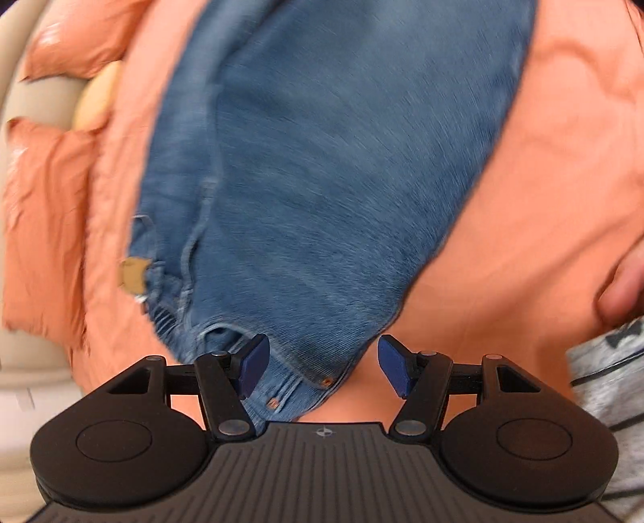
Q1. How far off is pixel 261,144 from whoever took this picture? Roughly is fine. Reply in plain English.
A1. The camera is separated from pixel 261,144 by 0.22 m.

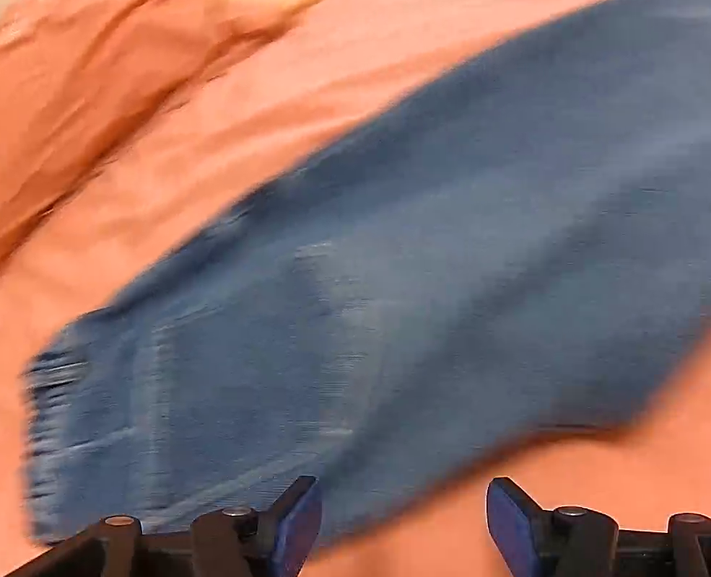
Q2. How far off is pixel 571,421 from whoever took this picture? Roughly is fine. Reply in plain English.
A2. The camera is separated from pixel 571,421 by 0.19 m.

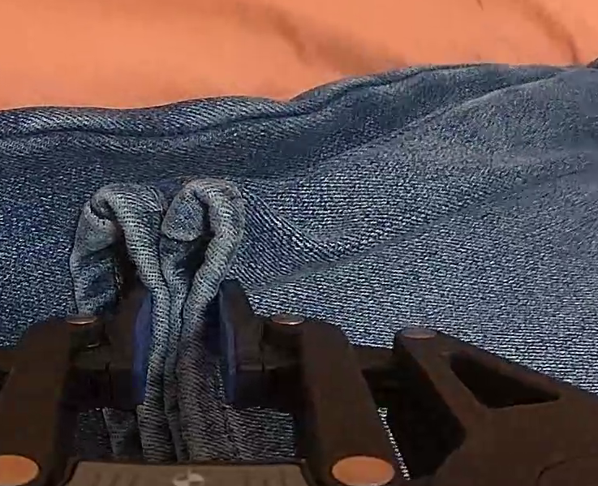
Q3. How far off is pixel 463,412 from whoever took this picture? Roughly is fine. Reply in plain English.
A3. The camera is separated from pixel 463,412 by 0.08 m.

